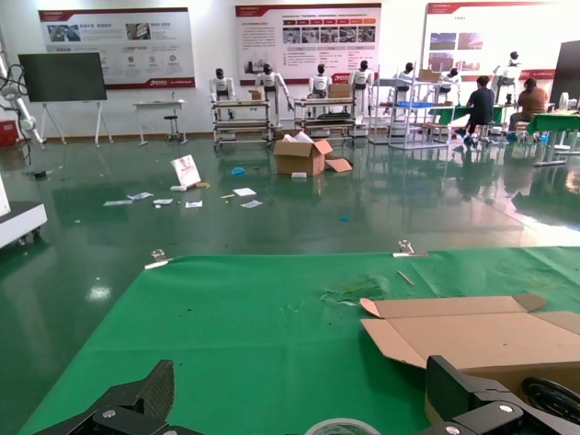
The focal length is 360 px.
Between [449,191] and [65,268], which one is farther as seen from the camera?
[449,191]

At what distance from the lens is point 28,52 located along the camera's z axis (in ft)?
17.316

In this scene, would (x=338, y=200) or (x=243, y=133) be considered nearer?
(x=338, y=200)

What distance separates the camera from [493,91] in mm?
5318

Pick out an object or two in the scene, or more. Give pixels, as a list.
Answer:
- ring [341, 427]

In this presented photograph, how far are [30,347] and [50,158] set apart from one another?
4455 mm

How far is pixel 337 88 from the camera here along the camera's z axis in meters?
5.424

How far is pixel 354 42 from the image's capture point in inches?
221.93

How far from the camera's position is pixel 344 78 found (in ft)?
18.526

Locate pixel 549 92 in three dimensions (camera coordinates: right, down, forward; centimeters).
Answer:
(387.1, -186.6, 534.3)

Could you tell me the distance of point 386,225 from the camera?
2.832m

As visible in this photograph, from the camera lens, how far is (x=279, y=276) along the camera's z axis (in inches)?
28.13

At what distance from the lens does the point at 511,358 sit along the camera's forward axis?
16.80 inches

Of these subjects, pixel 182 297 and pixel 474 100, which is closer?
pixel 182 297

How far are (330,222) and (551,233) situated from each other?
63.99 inches

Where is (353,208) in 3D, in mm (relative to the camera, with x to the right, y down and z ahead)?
(564, -81, 3219)

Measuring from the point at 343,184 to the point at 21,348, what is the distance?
10.045 feet

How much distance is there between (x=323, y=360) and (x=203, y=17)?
6018 mm
